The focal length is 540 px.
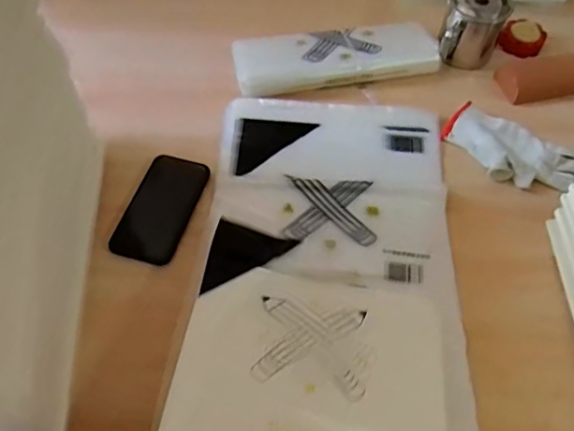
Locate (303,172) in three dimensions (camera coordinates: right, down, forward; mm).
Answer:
(22, -55, 693)

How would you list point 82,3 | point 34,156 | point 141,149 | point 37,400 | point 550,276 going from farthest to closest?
point 82,3 > point 141,149 > point 550,276 > point 34,156 > point 37,400

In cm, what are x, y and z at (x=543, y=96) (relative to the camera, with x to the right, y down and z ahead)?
(36.2, -16.8, 76.2)

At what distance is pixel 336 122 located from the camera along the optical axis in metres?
0.732

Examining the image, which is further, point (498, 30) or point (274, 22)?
point (274, 22)

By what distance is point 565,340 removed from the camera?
1.933 ft

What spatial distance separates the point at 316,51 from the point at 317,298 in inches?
14.81

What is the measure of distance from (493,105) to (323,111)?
0.810 feet

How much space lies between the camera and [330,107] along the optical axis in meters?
0.746

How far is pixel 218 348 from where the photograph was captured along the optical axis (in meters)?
0.518

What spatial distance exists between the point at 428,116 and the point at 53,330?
0.533m

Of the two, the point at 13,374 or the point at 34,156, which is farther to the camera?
the point at 34,156

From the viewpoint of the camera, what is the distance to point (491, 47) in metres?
0.793

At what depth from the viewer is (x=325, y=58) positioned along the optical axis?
763 millimetres

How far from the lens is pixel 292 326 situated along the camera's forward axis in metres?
0.538

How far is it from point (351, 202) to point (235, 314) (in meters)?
0.214

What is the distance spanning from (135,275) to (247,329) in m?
0.159

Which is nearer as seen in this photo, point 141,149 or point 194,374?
point 194,374

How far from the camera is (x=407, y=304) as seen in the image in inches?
23.04

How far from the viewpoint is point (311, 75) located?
0.757 m

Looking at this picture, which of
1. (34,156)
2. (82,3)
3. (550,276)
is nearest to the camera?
(34,156)

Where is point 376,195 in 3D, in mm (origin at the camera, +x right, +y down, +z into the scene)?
(113, -25, 678)

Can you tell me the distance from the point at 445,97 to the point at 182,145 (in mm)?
382
